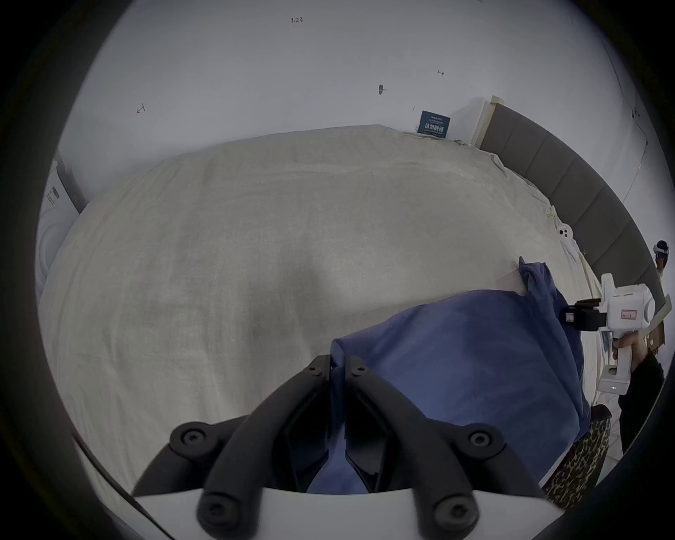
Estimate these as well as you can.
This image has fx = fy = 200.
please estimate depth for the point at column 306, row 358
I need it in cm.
19.1 cm
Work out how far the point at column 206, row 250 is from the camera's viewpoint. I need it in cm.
25.4 cm
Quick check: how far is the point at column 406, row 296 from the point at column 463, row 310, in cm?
7.6 cm
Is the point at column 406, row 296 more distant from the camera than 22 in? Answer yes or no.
no
